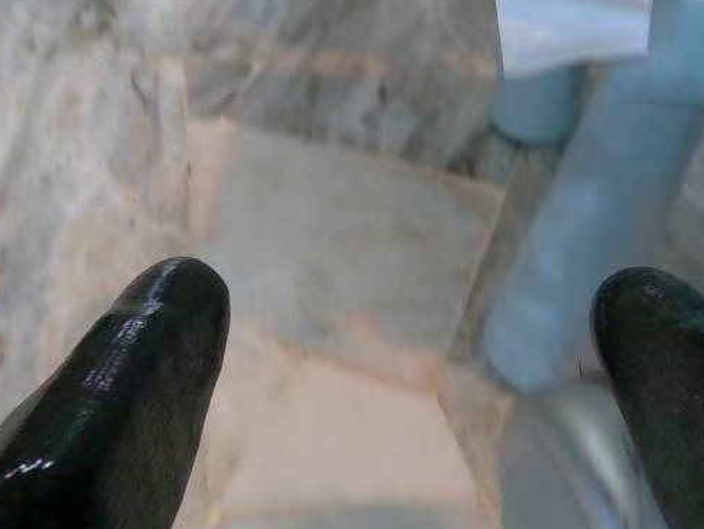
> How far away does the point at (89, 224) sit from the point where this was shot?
60.0 centimeters.
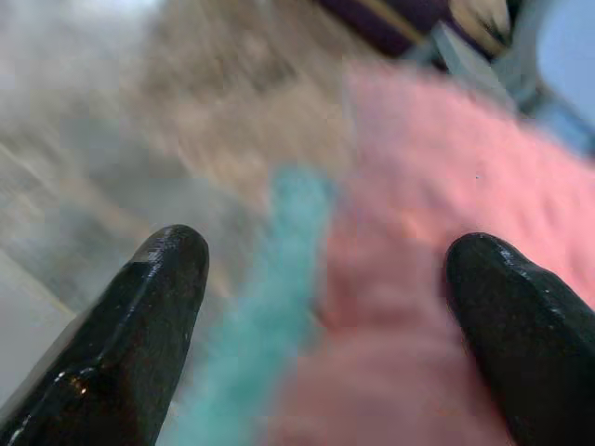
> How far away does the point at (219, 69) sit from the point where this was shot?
93.2 centimeters.
